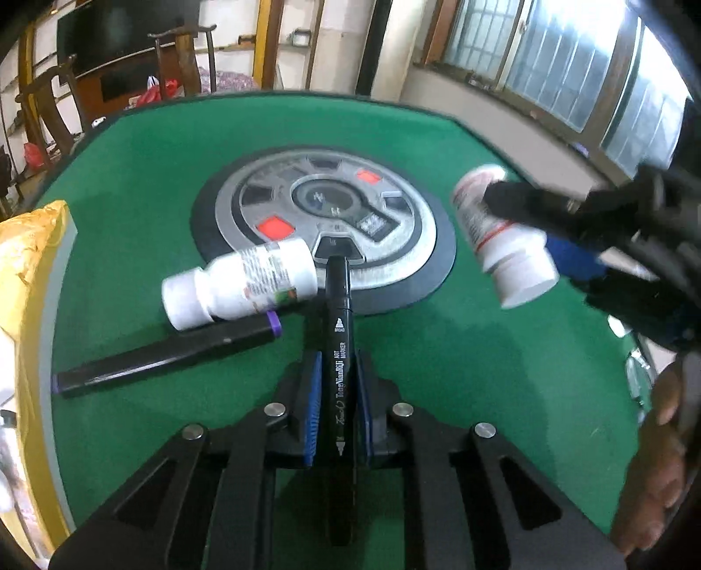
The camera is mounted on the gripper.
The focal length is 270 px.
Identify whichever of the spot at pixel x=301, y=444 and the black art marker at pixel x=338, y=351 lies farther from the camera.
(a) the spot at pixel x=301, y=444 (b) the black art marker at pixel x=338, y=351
b
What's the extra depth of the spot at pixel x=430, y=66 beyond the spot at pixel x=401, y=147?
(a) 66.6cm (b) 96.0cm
b
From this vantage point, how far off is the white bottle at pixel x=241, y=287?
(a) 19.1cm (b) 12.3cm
b
